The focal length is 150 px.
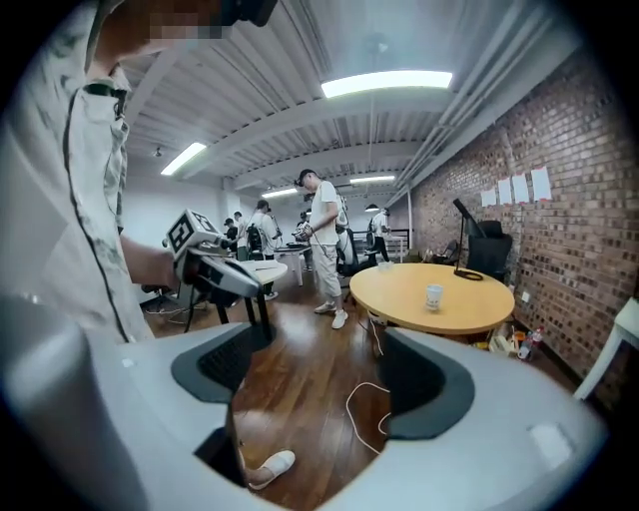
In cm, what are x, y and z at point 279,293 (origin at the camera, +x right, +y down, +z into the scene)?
(-73.1, 73.0, 267.1)

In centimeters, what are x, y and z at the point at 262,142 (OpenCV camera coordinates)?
(-112.0, -221.5, 246.9)

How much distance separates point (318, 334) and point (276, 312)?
77.4 cm

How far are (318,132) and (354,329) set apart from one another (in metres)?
3.245

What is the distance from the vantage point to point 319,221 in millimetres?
1455

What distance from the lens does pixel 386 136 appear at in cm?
241.6

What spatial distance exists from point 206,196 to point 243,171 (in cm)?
119.0

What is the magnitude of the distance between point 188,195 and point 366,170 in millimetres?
4959

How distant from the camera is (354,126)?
7.173ft

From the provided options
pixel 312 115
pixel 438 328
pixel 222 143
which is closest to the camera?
pixel 438 328

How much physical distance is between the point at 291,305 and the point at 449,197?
11.443 feet

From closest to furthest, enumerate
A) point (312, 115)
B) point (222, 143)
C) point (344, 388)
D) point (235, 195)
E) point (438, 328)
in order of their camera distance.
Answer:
point (438, 328)
point (344, 388)
point (312, 115)
point (222, 143)
point (235, 195)

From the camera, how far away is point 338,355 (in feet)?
3.874

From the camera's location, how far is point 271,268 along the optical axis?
4.803ft

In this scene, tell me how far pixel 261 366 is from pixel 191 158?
381.0 centimetres

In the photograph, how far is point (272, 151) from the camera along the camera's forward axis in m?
2.850

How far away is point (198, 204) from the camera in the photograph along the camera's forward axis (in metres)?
3.110

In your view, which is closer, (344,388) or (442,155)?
(344,388)

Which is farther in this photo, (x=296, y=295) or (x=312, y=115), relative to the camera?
(x=296, y=295)

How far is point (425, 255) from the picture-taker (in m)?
3.616

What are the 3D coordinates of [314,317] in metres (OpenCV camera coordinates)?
(-0.062, 0.815, 1.841)

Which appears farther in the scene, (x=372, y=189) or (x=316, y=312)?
(x=372, y=189)

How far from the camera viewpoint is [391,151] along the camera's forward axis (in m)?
2.611
